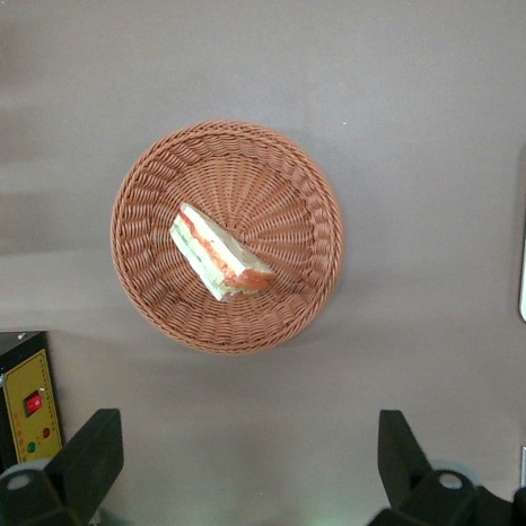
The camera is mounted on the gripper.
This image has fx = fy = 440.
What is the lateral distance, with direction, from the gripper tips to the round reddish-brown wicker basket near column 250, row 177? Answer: 1.3 inches to the left
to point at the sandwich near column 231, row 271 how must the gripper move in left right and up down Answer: 1.8 inches to the left and 0.1 inches up
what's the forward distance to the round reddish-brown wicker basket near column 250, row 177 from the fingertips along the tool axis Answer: 17.0 inches
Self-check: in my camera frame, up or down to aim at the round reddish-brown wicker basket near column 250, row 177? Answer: up
